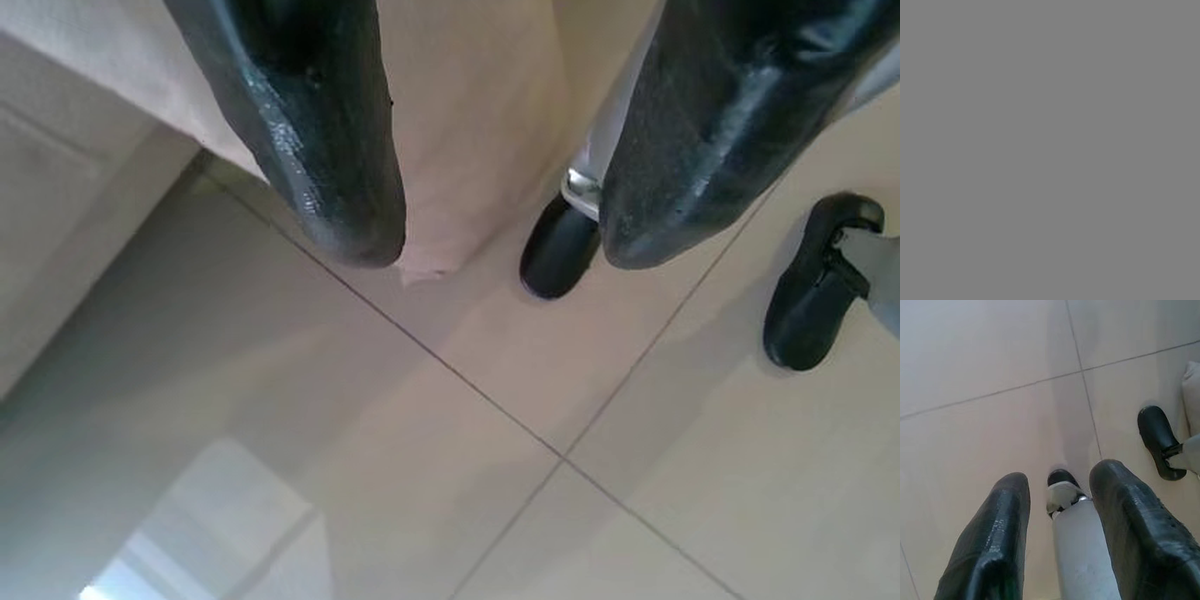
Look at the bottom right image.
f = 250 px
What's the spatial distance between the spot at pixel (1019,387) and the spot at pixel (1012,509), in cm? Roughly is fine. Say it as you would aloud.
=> Fifty-nine centimetres.
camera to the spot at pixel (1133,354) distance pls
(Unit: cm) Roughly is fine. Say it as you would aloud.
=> Sixty-five centimetres.
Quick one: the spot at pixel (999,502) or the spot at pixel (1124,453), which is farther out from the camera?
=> The spot at pixel (1124,453).
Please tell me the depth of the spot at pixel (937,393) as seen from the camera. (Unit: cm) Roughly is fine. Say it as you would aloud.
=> Sixty-two centimetres.
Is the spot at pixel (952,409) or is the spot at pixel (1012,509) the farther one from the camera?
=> The spot at pixel (952,409).
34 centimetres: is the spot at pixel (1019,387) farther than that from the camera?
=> Yes.
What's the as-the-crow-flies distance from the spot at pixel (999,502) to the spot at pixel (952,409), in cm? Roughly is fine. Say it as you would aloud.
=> Sixty-two centimetres.
